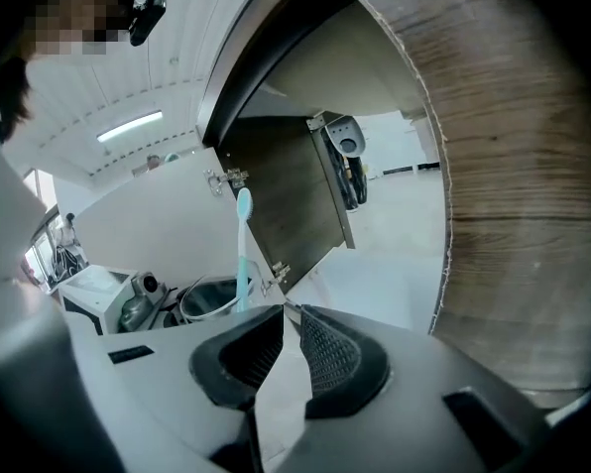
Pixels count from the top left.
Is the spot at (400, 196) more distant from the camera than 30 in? Yes.
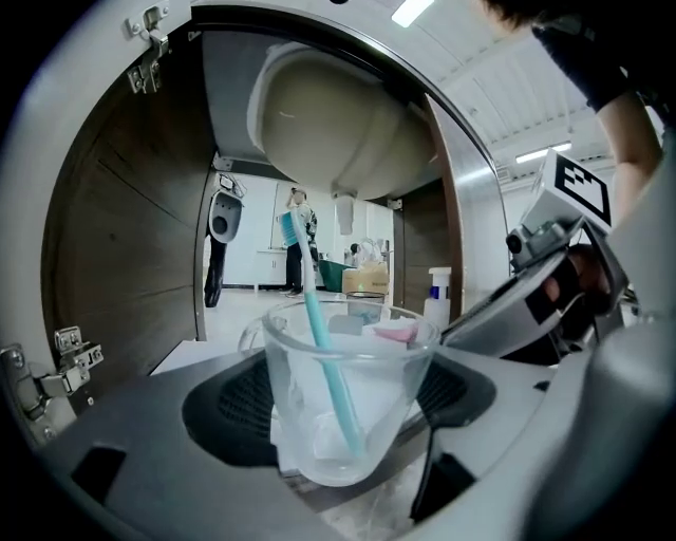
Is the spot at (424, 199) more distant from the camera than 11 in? Yes.
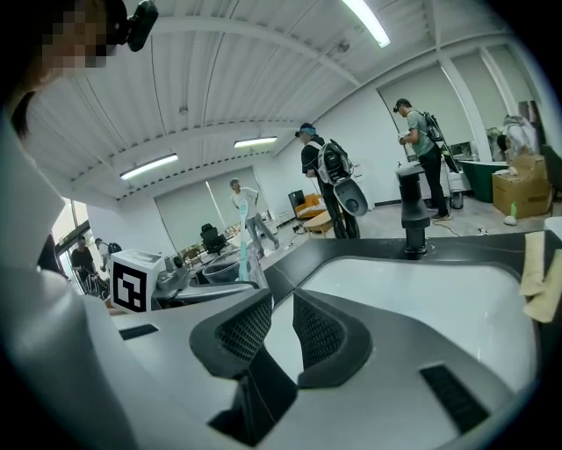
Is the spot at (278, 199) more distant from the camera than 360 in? No.
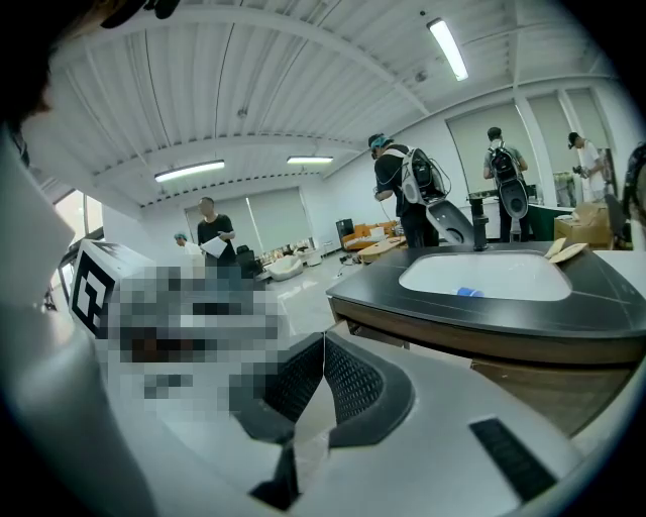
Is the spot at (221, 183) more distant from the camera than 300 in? No.
